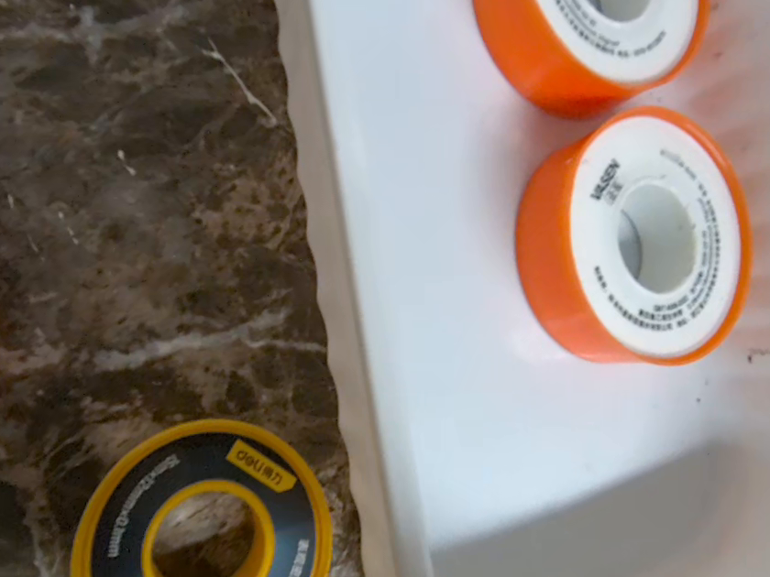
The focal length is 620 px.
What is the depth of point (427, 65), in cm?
18.3
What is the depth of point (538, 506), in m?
0.19
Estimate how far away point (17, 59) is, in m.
0.14
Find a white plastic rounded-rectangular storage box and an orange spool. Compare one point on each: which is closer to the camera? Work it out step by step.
White plastic rounded-rectangular storage box: at (703, 522), depth ≈ 21.0 cm
Orange spool: at (630, 213), depth ≈ 18.7 cm
Depths: 18.7 < 21.0
Closer to the camera: orange spool
